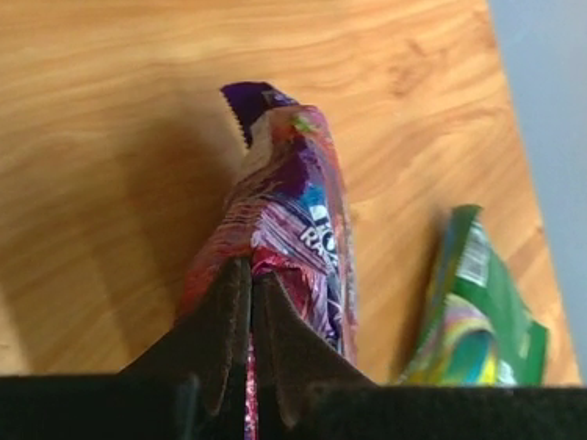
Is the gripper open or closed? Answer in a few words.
Closed, or nearly so
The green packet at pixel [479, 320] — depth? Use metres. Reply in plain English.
I'd estimate 0.36 metres.
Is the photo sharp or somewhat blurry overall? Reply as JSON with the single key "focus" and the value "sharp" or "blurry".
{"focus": "blurry"}
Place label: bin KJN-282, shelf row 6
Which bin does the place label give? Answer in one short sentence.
The label gives bin KJN-282.
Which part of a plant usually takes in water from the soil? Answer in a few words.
The roots
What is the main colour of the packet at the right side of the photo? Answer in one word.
Green
